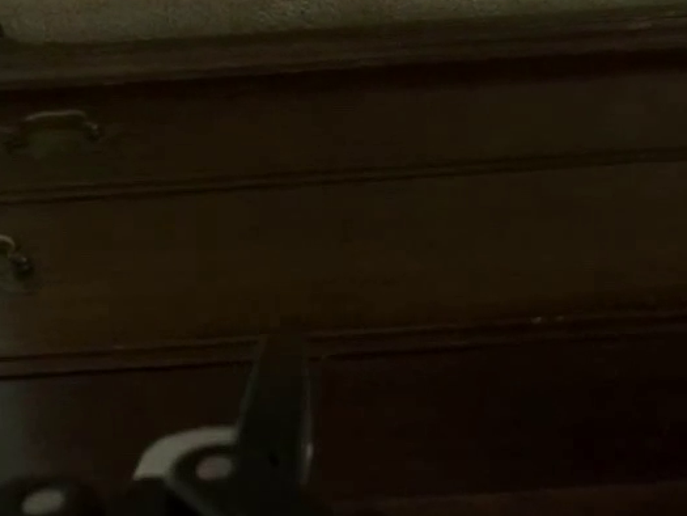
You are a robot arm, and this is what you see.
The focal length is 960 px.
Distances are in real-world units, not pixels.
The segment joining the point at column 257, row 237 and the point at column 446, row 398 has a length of 179 mm.
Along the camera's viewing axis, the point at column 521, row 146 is 634 mm out.
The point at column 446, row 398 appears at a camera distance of 439 mm.
